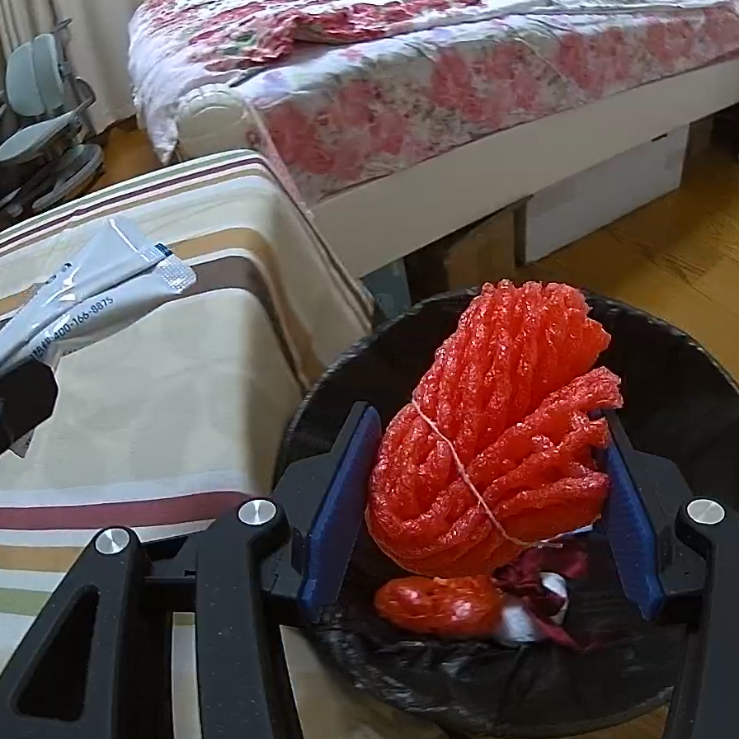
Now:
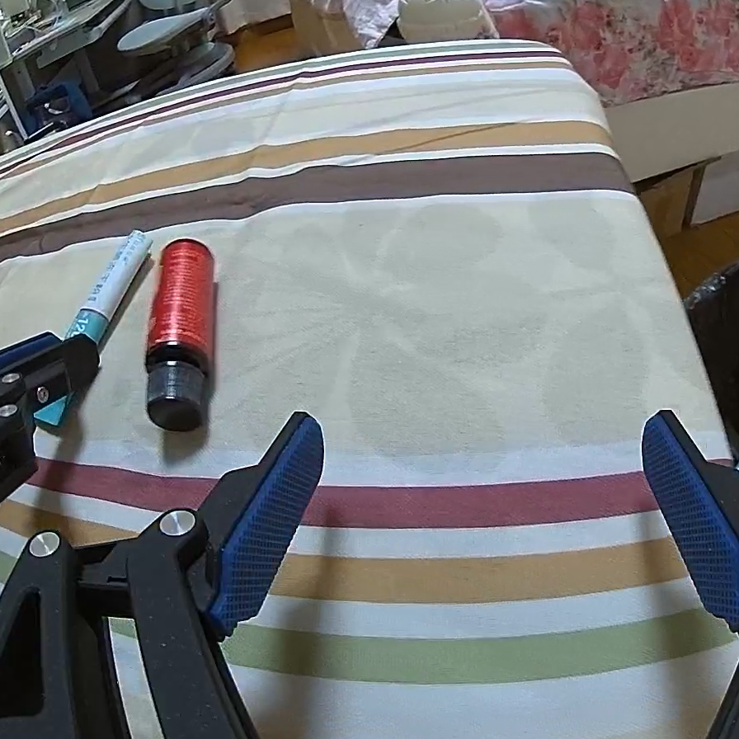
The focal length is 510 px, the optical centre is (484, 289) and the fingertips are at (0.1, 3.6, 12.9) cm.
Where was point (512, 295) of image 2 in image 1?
[133, 379]
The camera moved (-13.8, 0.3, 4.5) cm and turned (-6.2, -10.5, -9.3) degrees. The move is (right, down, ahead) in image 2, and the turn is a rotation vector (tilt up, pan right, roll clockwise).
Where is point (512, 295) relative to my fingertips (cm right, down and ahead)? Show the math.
Match in image 1: (133, 379)
Lens distortion: too large to triangulate
Depth by eye ≈ 17.0 cm
Right of the camera = (x - centre x) * depth / focal length = (512 - 484) * 17.0 / 510 = 0.9 cm
Down from the camera = (y - centre y) * depth / focal length = (295 - 289) * 17.0 / 510 = 0.2 cm
Offset = (right, down, depth) - fingertips = (0.9, 0.2, 17.0) - (0.1, 3.6, 12.9) = (0.8, -3.4, 4.1) cm
Is that point where the fingertips would close? no
